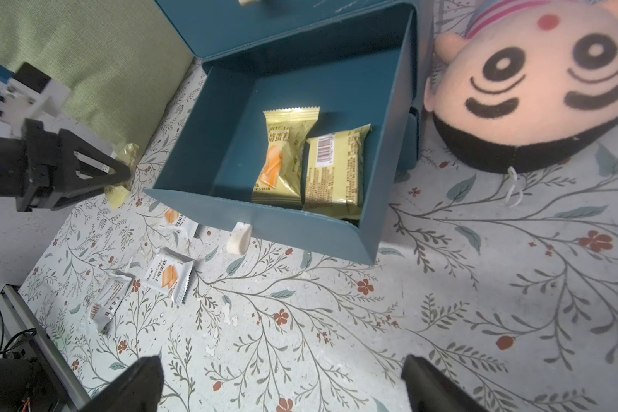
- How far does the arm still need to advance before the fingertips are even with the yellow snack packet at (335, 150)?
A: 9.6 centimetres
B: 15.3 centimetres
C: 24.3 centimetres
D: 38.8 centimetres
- B
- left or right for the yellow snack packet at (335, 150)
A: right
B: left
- A
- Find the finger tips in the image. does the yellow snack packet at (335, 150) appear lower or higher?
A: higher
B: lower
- A
